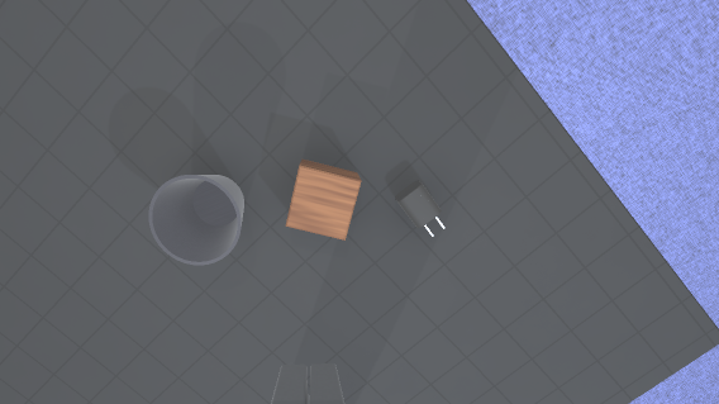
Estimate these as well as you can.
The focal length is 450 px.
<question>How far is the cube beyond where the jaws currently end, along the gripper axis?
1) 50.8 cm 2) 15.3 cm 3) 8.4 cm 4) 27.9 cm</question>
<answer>4</answer>
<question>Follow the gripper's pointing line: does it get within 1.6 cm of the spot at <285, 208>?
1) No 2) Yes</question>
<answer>1</answer>
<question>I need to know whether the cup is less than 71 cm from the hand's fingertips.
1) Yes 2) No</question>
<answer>1</answer>
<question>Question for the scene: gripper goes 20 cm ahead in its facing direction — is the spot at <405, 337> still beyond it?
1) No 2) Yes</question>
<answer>2</answer>
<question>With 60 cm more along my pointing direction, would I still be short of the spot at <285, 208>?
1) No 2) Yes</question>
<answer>1</answer>
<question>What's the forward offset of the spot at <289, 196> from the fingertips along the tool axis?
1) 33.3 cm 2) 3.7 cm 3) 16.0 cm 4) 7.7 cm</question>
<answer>1</answer>
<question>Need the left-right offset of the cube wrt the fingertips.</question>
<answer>right by 0.9 cm</answer>
